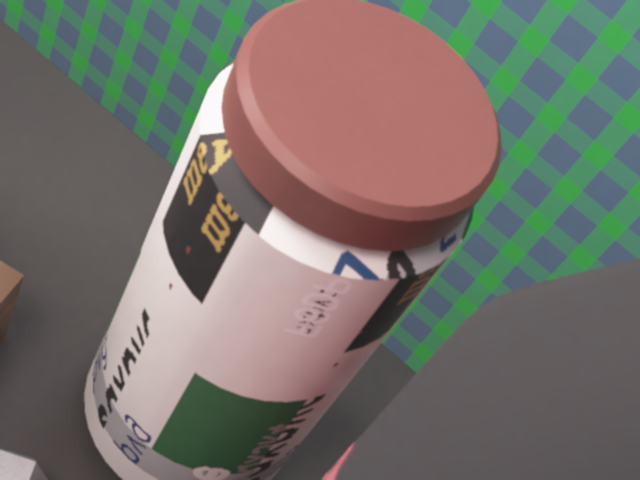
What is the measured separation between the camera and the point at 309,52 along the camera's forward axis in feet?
0.79

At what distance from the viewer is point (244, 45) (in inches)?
9.39

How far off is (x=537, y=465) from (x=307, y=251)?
10.5cm

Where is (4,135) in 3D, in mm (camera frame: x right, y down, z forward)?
(-106, -35, 391)

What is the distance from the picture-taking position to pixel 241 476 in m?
0.32

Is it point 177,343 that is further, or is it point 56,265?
point 56,265

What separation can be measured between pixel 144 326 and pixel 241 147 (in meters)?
0.07

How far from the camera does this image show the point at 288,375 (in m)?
0.27

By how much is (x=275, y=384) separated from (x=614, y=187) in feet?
1.57

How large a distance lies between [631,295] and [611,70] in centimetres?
54.9

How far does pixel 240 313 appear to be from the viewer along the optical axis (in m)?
0.26

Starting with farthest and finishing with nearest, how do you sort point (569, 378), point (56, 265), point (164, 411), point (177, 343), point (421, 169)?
point (56, 265) > point (164, 411) > point (177, 343) > point (421, 169) > point (569, 378)

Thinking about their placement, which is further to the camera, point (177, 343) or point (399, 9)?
point (399, 9)

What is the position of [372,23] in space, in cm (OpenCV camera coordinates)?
(1.1, -4.7, 25.4)

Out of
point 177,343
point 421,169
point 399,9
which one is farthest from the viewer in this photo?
point 399,9

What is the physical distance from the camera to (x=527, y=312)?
0.514ft

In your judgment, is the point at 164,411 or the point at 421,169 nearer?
the point at 421,169

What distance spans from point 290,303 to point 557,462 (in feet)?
0.39

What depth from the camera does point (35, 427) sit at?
1.106ft

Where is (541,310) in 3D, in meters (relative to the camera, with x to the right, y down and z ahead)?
(0.029, 0.009, 0.154)

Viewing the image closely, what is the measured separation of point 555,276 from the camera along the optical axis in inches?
30.47

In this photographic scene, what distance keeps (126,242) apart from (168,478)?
3.71 inches

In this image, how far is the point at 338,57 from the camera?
244 mm
